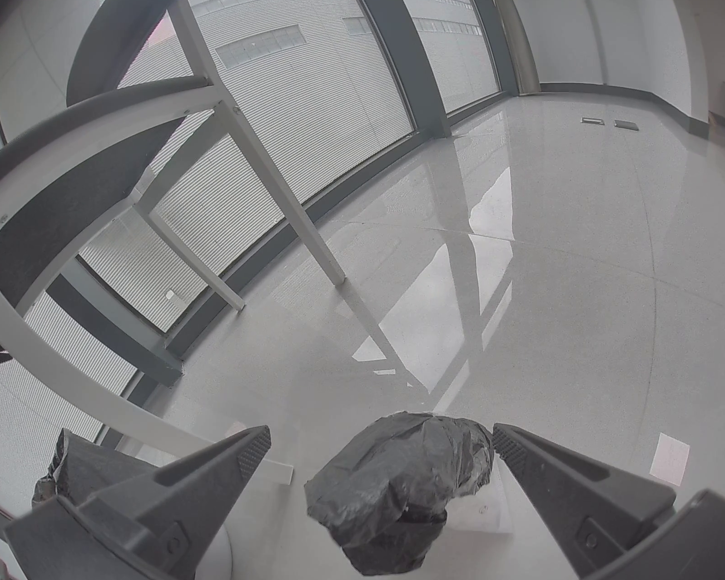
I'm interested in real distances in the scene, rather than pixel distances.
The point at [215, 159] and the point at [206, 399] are 0.683 metres apart.
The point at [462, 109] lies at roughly 1.213 metres from the camera.
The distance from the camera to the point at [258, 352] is 0.457 metres.
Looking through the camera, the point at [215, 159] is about 0.623 metres away.
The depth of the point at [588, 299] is 0.234 metres.
